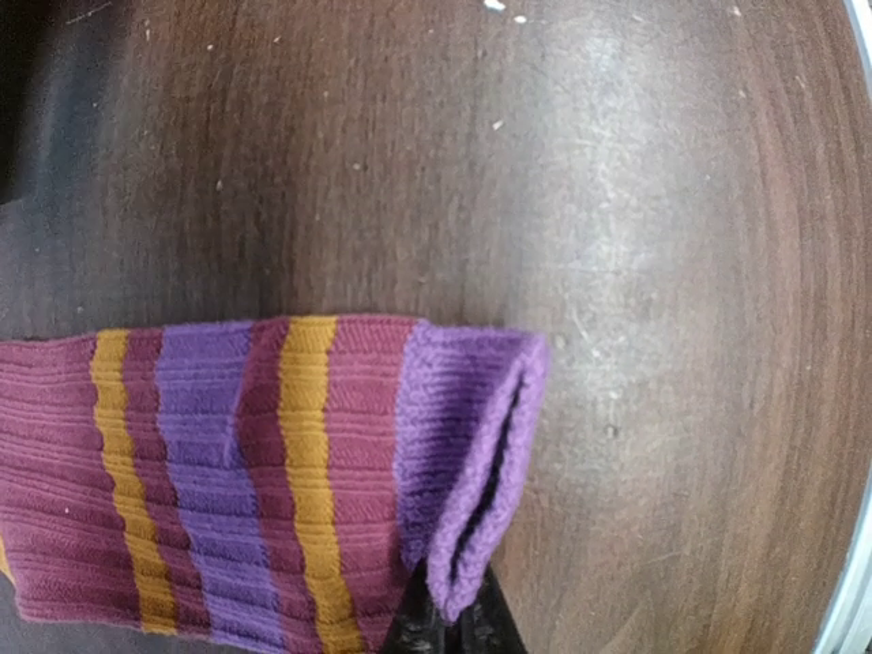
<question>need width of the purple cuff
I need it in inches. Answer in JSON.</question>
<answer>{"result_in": 1.0}</answer>
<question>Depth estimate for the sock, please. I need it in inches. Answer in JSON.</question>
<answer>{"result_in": 3.5}</answer>
